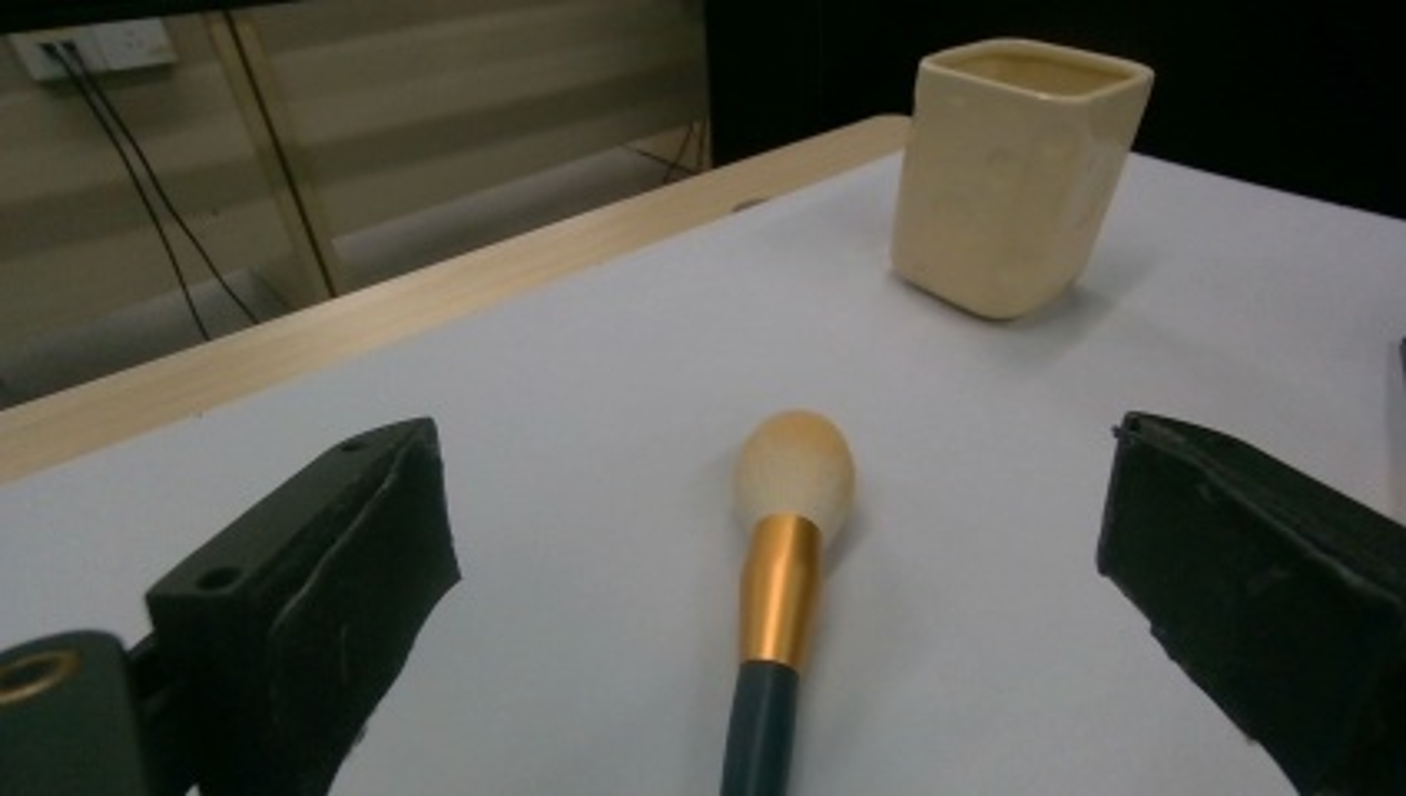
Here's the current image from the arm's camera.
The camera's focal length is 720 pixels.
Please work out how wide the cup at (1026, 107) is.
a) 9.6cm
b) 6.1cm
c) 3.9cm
a)

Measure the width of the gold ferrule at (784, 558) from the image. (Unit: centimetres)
2.1cm

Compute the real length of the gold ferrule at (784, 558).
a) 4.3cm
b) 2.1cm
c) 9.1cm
a)

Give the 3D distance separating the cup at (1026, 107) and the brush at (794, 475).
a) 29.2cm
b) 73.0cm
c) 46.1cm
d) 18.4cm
d)

